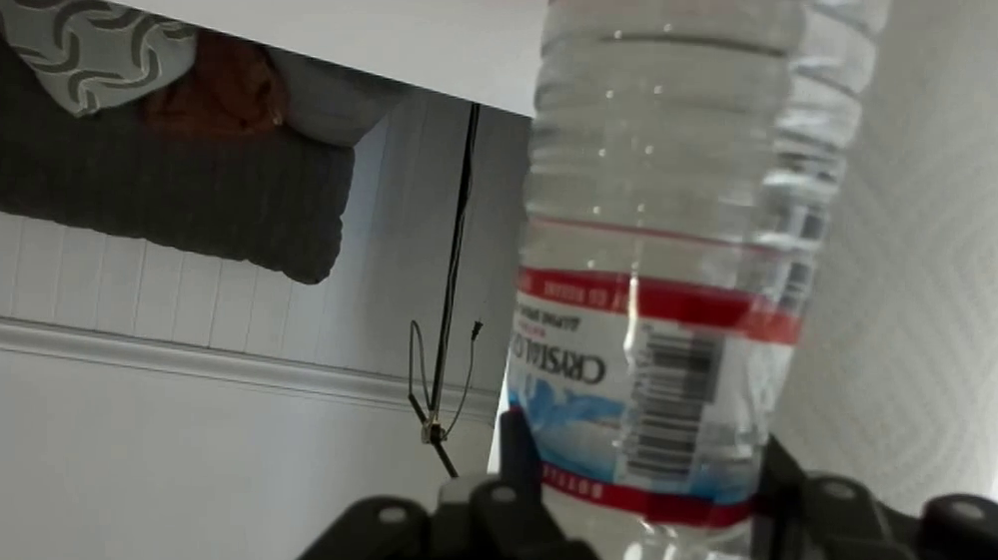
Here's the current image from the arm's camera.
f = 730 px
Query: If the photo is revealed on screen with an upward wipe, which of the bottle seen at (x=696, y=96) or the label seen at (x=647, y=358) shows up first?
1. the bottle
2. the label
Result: 2
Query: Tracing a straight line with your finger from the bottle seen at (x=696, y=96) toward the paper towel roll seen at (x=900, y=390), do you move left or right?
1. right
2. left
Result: 1
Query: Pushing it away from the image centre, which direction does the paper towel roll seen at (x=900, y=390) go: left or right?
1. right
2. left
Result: 1
